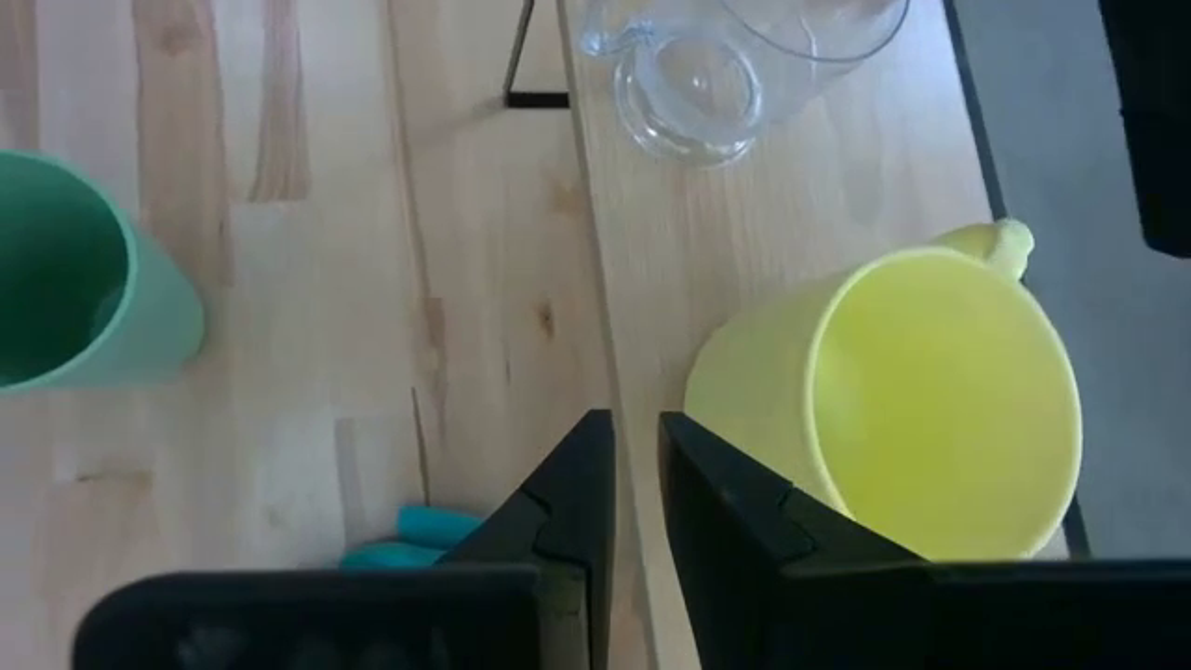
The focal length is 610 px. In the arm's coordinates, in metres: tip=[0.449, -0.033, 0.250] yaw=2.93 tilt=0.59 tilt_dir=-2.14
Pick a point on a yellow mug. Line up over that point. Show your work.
Yellow mug: pixel (886, 382)
Spot straight below the gripper: (511, 444)
Offset right in the picture ≈ 0.106 m
Offset up in the picture ≈ 0.020 m
Picture right, in the arm's axes = (cos(yaw), sin(yaw)) = (cos(2.93), sin(2.93)) = (-0.978, 0.210)
Picture up, in the arm's axes = (-sin(yaw), cos(yaw)) = (-0.210, -0.978)
Move = offset right × picture right + offset up × picture up = 0.106 × (-0.978, 0.210) + 0.020 × (-0.210, -0.978) = (-0.108, 0.003) m
Goal = tip + move = (0.449, -0.033) + (-0.108, 0.003) = (0.341, -0.030) m
Distance to move = √((-0.108)² + 0.003²) = 0.108 m
Lined up to begin with (within 0.02 m)? 0.108 ≥ 0.02, so no
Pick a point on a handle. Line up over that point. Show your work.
Handle: pixel (998, 242)
Spot straight below the gripper: (511, 444)
Offset right in the picture ≈ 0.116 m
Offset up in the picture ≈ 0.056 m
Picture right, in the arm's axes = (cos(yaw), sin(yaw)) = (cos(2.93), sin(2.93)) = (-0.978, 0.210)
Picture up, in the arm's axes = (-sin(yaw), cos(yaw)) = (-0.210, -0.978)
Move = offset right × picture right + offset up × picture up = 0.116 × (-0.978, 0.210) + 0.056 × (-0.210, -0.978) = (-0.125, -0.030) m
Goal = tip + move = (0.449, -0.033) + (-0.125, -0.030) = (0.324, -0.063) m
Distance to move = √((-0.125)² + (-0.030)²) = 0.129 m
Lined up to begin with (within 0.02 m)? 0.129 ≥ 0.02, so no
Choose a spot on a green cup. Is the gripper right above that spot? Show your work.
Green cup: pixel (80, 252)
Spot straight below the gripper: (511, 444)
Offset right in the picture ≈ -0.207 m
Offset up in the picture ≈ 0.087 m
Picture right, in the arm's axes = (cos(yaw), sin(yaw)) = (cos(2.93), sin(2.93)) = (-0.978, 0.210)
Picture up, in the arm's axes = (-sin(yaw), cos(yaw)) = (-0.210, -0.978)
Move = offset right × picture right + offset up × picture up = -0.207 × (-0.978, 0.210) + 0.087 × (-0.210, -0.978) = (0.184, -0.129) m
Goal = tip + move = (0.449, -0.033) + (0.184, -0.129) = (0.633, -0.162) m
Distance to move = √(0.184² + (-0.129)²) = 0.225 m
Lined up (within 0.02 m)? 0.225 ≥ 0.02, so no
